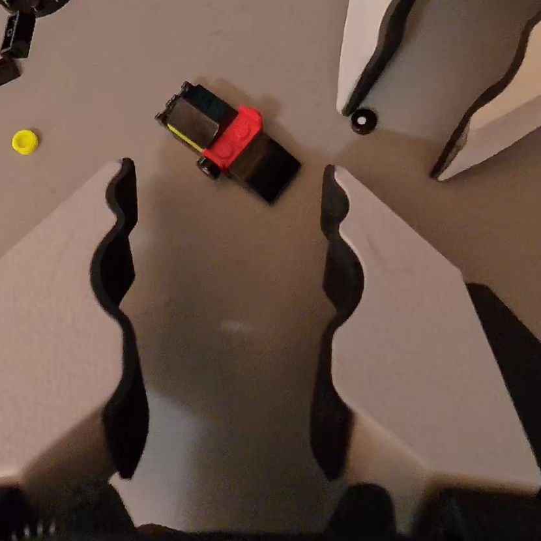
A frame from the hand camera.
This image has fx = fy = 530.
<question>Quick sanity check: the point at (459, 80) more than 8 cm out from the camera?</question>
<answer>Yes.</answer>
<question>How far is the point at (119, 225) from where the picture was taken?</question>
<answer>~10 cm.</answer>
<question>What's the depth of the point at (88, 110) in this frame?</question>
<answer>~17 cm.</answer>
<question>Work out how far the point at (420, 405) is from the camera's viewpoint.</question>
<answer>~7 cm.</answer>
